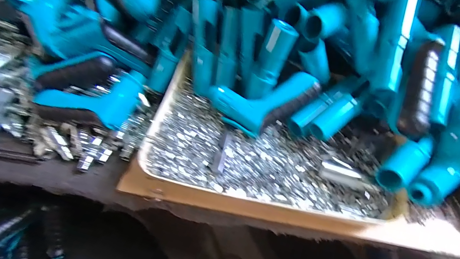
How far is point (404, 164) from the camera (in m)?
0.254
